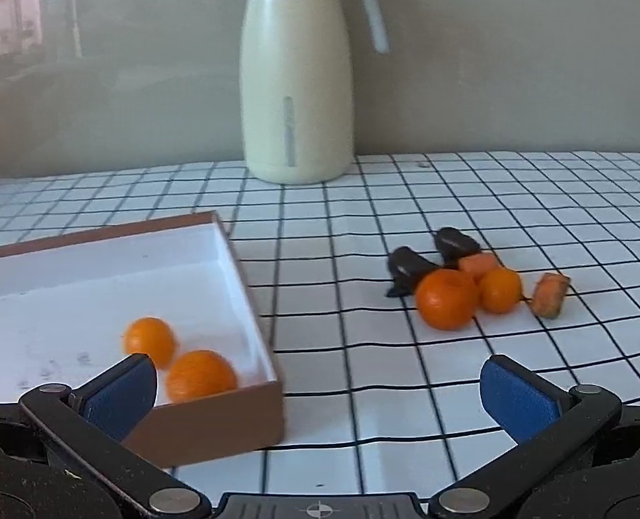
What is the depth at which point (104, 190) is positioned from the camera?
571 millimetres

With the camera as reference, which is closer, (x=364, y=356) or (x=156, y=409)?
(x=156, y=409)

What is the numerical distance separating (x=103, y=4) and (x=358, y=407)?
1.971 ft

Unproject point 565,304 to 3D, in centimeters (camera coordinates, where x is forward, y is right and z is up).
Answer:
(34.4, 18.6, -3.5)

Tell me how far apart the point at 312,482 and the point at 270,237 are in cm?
26.9

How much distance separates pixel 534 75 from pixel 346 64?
0.961ft

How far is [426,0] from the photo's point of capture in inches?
22.68

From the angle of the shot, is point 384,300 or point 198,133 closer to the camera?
point 384,300

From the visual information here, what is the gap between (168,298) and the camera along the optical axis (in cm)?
36.4

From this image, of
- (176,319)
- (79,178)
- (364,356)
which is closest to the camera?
(364,356)

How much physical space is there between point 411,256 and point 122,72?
48.8cm

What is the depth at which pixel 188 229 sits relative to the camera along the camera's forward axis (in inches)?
15.49

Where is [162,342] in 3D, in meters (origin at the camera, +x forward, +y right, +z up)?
(0.285, -0.094, -0.050)

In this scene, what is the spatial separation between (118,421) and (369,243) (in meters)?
0.35

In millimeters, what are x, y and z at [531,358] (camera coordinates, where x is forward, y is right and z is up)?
(294, 135, -65)

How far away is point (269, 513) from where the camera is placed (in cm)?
6.0

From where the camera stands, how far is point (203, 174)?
60.5cm

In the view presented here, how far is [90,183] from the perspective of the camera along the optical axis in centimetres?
60.2

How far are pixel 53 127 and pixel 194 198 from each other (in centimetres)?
28.9

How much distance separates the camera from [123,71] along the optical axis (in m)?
0.60

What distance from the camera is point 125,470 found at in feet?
0.22

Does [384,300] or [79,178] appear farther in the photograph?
[79,178]

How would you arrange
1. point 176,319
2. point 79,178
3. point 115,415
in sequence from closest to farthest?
point 115,415 < point 176,319 < point 79,178
